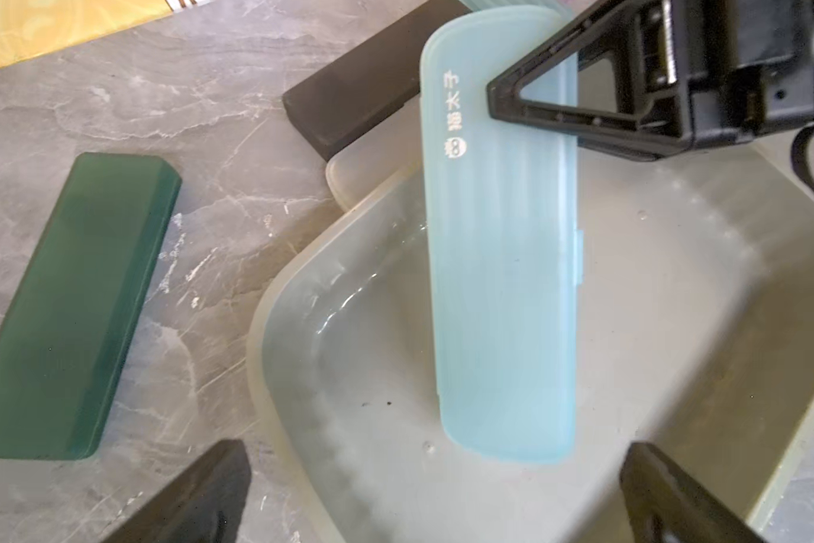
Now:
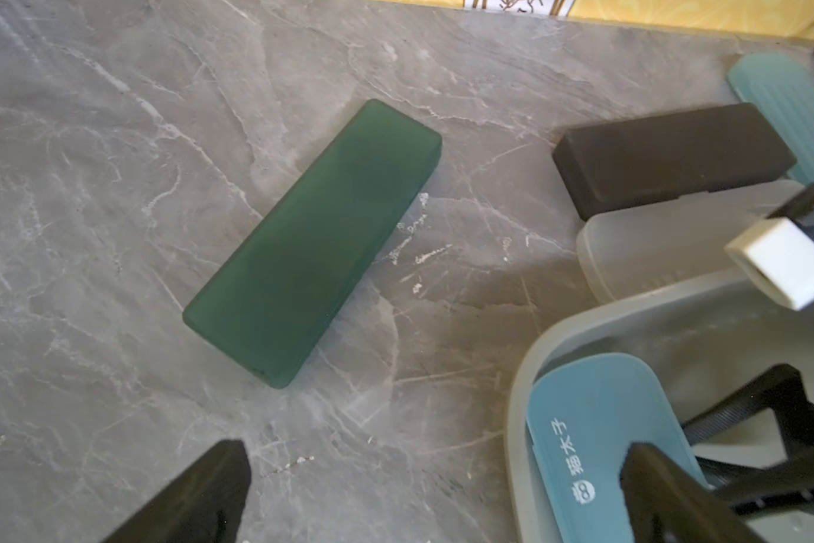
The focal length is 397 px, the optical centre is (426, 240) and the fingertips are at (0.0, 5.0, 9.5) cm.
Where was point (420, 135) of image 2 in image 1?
[142, 165]
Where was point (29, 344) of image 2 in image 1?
out of view
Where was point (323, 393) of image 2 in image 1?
[134, 436]
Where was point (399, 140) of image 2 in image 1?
[121, 179]
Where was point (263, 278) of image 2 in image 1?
[22, 374]
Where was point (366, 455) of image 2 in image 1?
[189, 463]
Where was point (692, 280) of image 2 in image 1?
[388, 180]
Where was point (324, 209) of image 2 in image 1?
[63, 281]
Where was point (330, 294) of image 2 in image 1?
[96, 353]
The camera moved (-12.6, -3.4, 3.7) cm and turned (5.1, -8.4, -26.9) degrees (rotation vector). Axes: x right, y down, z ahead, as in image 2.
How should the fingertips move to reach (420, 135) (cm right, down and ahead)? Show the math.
Match in image 1: (142, 165)
Lens distortion: small
Without the rotation = (142, 165) rotated by (-5.1, 8.4, 26.9) degrees = (274, 109)
Shift in x = 274 − 420 = -146 px
Pixels from centre = 274 − 426 = -152 px
Depth = (focal length × move right − pixels from centre × move ahead) ÷ shift = (397 × (-12.6) − (-152) × 3.7) ÷ (-146) = (-5002.2 − (-562.4)) ÷ (-146) = -4439.8 ÷ (-146) = 30.4 cm
Right of the camera ≈ -0.5 cm
Down from the camera ≈ -7.5 cm
Offset = (right, down, depth) − fingertips = (-0.5, -7.5, 30.4) − (0.0, 5.0, 9.5) = (-0.5, -12.5, 20.9) cm
Between the fingers? no
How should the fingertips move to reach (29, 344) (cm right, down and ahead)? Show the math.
Match in image 1: out of view, so can't triangulate
Depth by eye ≈ 23.1 cm
Right of the camera ≈ -23.2 cm
Down from the camera ≈ 5.7 cm
Offset = (right, down, depth) − fingertips = (-23.2, 5.7, 23.1) − (0.0, 5.0, 9.5) = (-23.2, 0.7, 13.6) cm
Between the fingers? no
